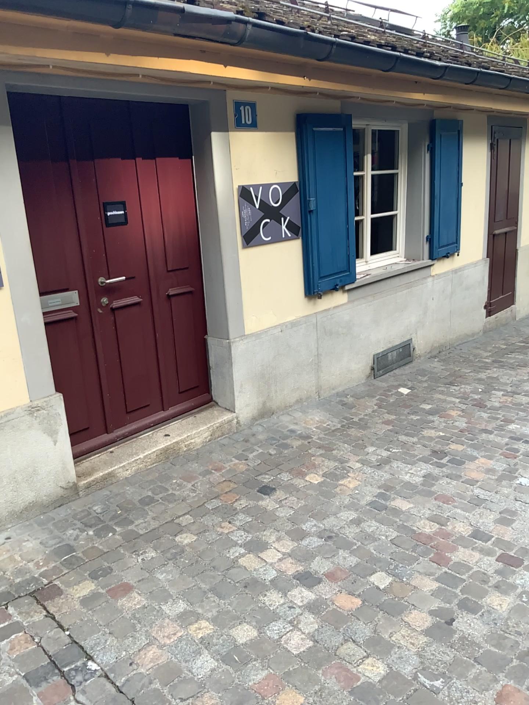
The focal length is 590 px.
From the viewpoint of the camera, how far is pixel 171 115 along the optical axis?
11.4ft

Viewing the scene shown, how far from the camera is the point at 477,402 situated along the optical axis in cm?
448

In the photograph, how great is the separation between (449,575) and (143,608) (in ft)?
4.04

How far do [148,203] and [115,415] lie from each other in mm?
1271

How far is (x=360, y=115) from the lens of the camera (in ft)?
15.8

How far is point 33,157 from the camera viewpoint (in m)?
2.79

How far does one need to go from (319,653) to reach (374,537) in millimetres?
778

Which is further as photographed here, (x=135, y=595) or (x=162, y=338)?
(x=162, y=338)

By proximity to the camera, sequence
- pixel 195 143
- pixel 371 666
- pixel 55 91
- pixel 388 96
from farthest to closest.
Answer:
pixel 388 96 > pixel 195 143 > pixel 55 91 > pixel 371 666

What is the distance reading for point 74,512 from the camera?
291 cm

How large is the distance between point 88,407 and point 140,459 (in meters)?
0.42

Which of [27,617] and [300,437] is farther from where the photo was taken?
[300,437]

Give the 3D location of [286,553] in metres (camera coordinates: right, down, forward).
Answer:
(0.10, 0.92, 2.58)

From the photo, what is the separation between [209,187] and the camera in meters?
3.69

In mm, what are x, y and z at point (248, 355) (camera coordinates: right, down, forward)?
(-102, 70, 3926)

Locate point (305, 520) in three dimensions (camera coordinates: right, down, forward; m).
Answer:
(0.21, 0.85, 2.86)

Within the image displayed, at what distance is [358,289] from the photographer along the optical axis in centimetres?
483

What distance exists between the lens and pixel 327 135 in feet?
13.8

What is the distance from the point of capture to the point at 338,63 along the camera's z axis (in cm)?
360

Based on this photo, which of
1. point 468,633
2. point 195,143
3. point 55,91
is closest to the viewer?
point 468,633

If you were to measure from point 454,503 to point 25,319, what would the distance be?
7.51ft

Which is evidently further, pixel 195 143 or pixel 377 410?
pixel 377 410

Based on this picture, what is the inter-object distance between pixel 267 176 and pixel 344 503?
2.15 m
